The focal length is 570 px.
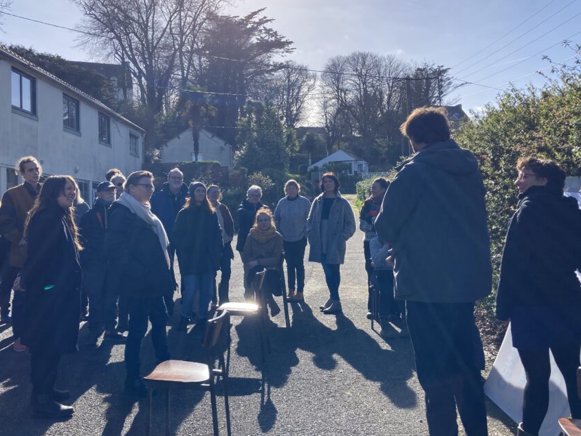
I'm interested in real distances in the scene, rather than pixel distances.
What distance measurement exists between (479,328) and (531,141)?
102 inches

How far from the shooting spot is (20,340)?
174 inches

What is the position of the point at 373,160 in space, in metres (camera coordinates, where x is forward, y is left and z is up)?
(59.22, -8.58, 5.99)

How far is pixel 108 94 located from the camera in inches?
1447

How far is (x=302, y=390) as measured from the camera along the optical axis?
5.12 metres

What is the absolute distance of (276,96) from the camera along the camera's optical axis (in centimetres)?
5327

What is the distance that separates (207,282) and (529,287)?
14.7ft

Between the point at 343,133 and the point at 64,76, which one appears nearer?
the point at 64,76

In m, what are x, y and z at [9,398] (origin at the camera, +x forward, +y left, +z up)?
(4.84, 2.42, -1.56)

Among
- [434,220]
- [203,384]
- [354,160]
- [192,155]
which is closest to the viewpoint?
[434,220]

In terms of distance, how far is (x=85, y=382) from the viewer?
5.27 metres

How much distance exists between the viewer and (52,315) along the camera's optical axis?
449 cm

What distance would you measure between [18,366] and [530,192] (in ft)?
16.6

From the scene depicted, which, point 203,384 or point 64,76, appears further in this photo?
point 64,76

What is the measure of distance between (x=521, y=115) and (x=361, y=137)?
189ft

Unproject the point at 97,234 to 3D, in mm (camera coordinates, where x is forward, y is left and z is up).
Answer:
(6837, 2347, -197)

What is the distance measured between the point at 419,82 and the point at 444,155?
43.7 m

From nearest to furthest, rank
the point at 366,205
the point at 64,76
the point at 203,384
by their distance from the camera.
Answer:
the point at 203,384, the point at 366,205, the point at 64,76

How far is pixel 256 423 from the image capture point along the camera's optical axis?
440cm

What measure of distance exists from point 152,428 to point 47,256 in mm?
1575

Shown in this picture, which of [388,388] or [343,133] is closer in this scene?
[388,388]

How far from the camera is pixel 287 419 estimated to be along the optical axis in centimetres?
446

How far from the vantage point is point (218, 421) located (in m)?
4.38
